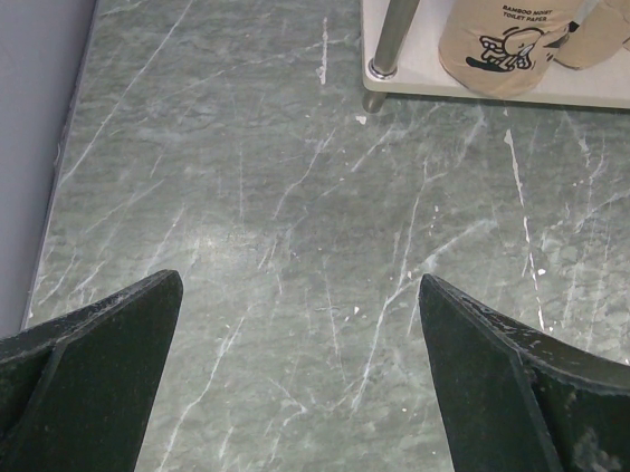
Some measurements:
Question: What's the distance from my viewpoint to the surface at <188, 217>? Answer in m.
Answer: 0.453 metres

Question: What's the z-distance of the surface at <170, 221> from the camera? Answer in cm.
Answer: 45.0 centimetres

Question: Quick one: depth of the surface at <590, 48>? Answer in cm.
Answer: 44.6 centimetres

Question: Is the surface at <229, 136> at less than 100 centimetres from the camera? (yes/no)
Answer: Yes

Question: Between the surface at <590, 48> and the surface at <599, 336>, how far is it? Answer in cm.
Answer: 29.8 centimetres

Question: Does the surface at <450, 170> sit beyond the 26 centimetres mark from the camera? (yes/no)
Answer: Yes

